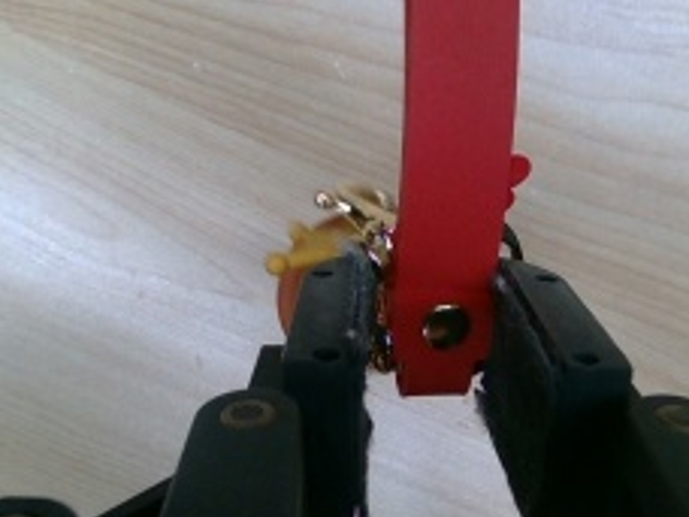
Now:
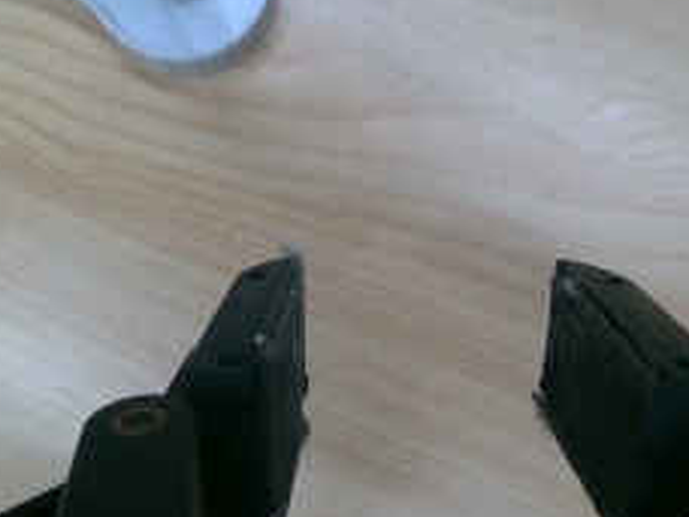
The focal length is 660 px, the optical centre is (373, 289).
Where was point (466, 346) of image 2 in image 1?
hidden
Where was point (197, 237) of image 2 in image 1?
[152, 63]
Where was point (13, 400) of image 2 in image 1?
out of view
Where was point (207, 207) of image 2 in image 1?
[161, 30]
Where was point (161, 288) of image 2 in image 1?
[117, 117]
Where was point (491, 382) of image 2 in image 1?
hidden
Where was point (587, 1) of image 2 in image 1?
out of view
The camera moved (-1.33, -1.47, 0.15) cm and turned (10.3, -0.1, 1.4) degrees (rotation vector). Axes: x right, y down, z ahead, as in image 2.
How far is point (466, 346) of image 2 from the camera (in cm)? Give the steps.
In image 1: hidden, so can't triangulate
Estimated depth ≈ 22.5 cm
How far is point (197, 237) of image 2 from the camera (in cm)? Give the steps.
In image 1: (152, 63)
Lens distortion: small
With the camera's turn undone = (152, 63) rotated by (-10.3, 0.1, -1.4) degrees = (159, 194)
Parallax in y = 194 − 237 = -43 px
Pixels from centre = 194 − 289 = -95 px
Depth = (focal length × move down − pixels from centre × move ahead) ÷ parallax = (660 × (-1.47) − (-95) × 0.15) ÷ (-43) = (-970.2 − (-14.25)) ÷ (-43) = -955.95 ÷ (-43) = 22.2 cm
